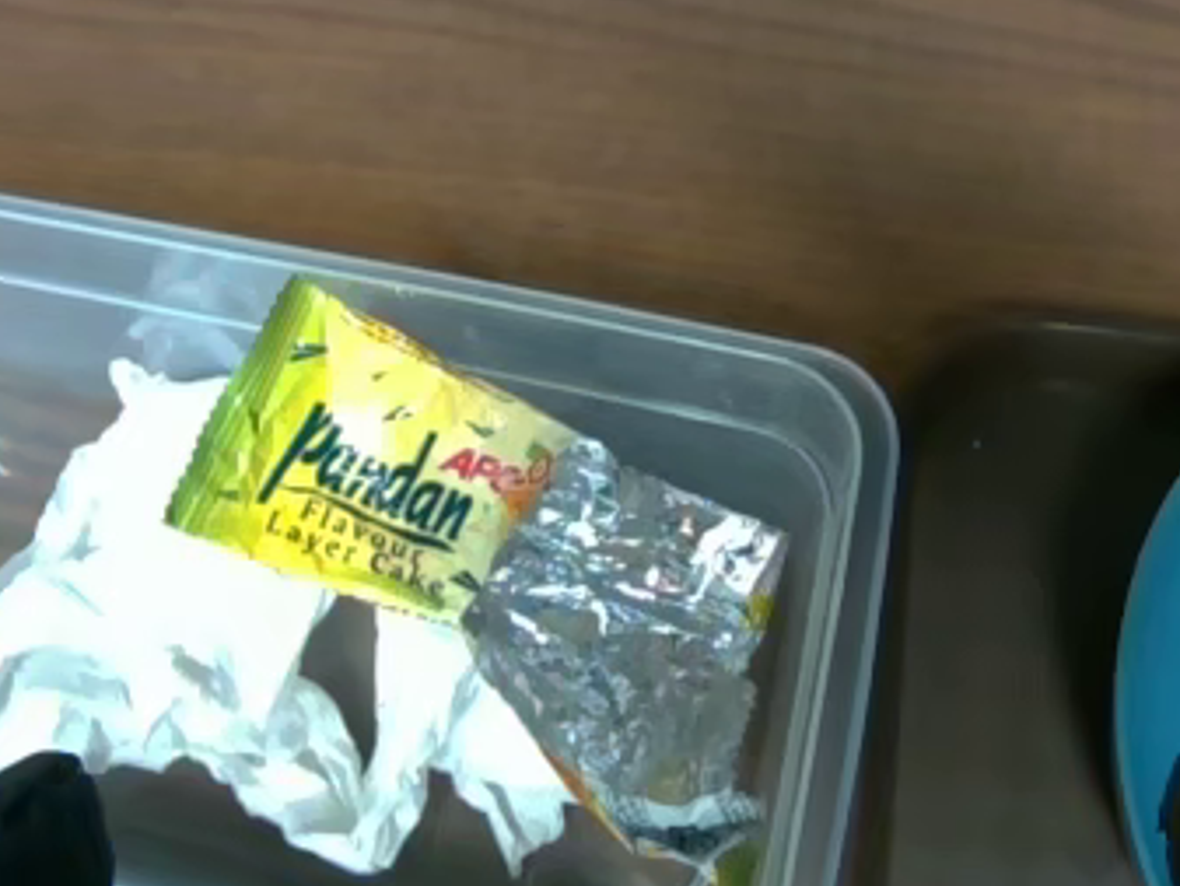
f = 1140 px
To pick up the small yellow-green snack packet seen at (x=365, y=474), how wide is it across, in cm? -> Roughly 6.4 cm.
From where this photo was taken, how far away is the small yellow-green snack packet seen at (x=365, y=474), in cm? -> The small yellow-green snack packet seen at (x=365, y=474) sits about 24.1 cm away.
